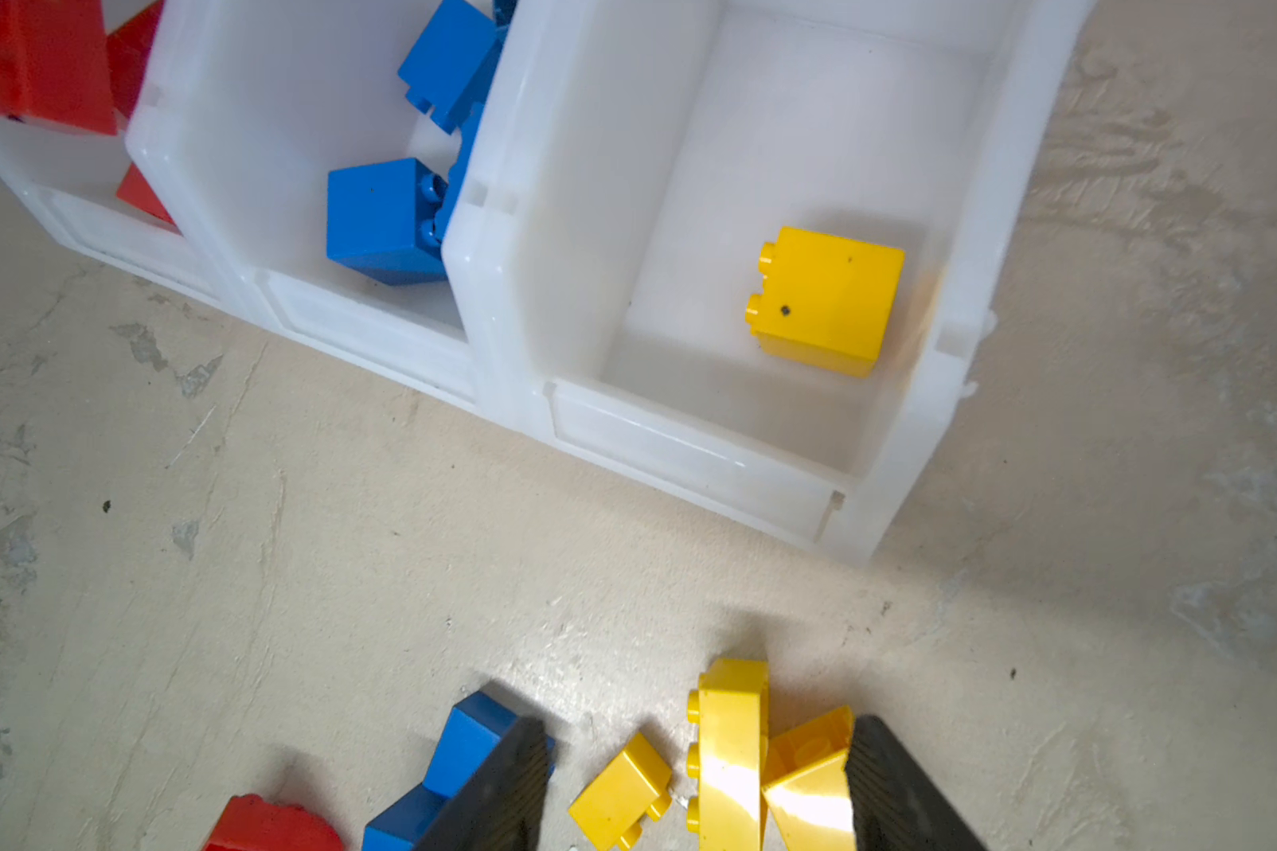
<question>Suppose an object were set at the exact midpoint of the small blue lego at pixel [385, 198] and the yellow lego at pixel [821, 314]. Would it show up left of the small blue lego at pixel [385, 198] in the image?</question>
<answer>No.</answer>
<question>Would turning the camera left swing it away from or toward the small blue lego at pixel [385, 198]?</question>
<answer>Toward.</answer>
